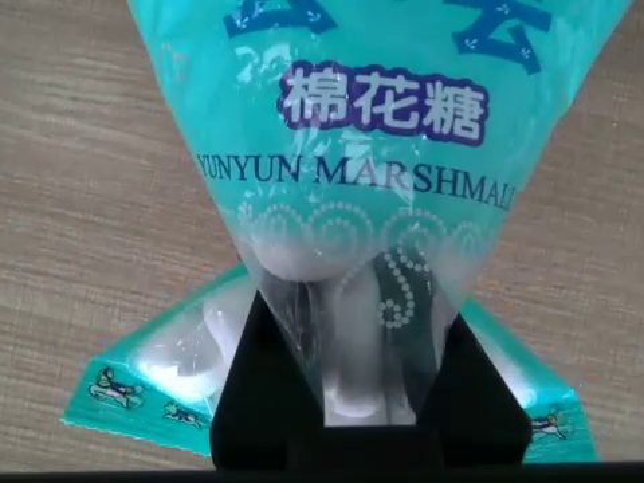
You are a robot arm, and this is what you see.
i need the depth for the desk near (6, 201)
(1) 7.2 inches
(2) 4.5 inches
(1) 7.2 inches
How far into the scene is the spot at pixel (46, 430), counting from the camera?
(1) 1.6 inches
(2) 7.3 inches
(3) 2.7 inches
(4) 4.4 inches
(2) 7.3 inches
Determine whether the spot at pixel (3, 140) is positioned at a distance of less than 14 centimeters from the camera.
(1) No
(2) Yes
(1) No
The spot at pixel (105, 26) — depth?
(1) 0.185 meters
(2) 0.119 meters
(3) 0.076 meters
(1) 0.185 meters
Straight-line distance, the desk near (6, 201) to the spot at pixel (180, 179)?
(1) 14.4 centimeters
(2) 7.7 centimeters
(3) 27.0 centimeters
(2) 7.7 centimeters
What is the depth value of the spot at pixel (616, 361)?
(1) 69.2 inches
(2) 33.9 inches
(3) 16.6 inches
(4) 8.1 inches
(4) 8.1 inches
